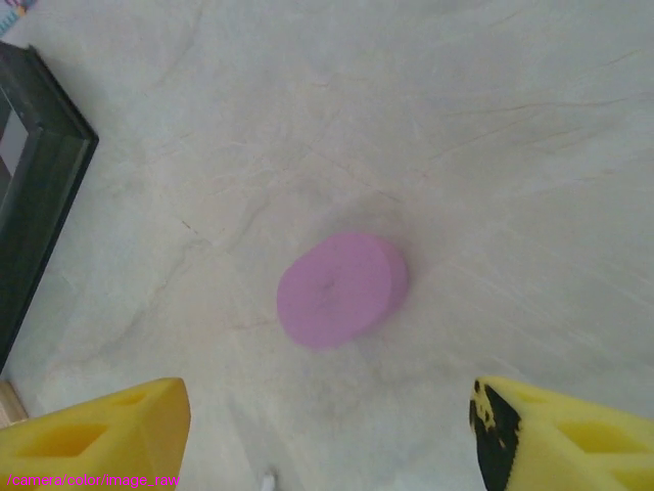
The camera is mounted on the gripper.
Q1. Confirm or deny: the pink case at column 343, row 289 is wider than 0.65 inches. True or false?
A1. true

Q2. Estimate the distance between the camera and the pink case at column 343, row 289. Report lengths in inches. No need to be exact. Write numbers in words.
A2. six inches

